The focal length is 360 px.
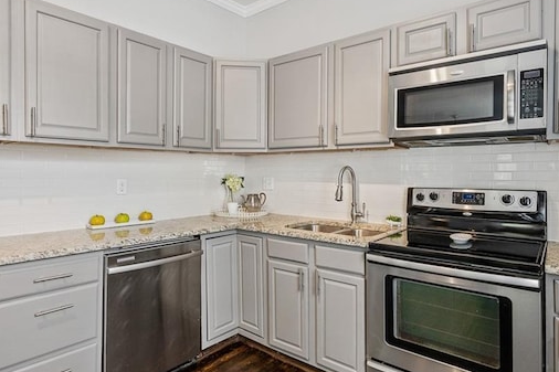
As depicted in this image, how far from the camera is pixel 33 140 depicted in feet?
6.70

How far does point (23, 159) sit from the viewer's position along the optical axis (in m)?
2.26

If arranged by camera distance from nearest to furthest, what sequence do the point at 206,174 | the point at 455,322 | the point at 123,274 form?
the point at 455,322 → the point at 123,274 → the point at 206,174

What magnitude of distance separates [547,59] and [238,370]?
2.49 m

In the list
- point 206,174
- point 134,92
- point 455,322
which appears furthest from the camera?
point 206,174

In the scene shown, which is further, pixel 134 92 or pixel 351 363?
pixel 134 92

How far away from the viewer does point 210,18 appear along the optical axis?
338cm

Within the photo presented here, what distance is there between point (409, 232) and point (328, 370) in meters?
0.99

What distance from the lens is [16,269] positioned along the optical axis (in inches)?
67.4

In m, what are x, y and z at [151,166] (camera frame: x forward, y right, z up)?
(2.92, -0.99, 0.15)

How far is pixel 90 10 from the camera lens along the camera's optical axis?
2591 millimetres

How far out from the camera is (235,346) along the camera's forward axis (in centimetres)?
275

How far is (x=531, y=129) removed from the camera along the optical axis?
1.66 meters

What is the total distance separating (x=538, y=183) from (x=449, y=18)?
41.4 inches

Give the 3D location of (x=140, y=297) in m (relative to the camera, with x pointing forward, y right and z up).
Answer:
(2.14, -0.80, -0.65)

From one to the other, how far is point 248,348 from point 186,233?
1.05m

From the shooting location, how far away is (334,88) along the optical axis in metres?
2.54

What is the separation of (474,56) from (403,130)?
0.50 metres

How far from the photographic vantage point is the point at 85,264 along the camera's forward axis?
1934mm

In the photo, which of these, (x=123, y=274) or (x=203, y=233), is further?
(x=203, y=233)

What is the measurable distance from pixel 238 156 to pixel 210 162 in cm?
31

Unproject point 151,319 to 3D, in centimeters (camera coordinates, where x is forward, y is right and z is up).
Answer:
(218, -76, -80)

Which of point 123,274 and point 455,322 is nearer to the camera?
point 455,322
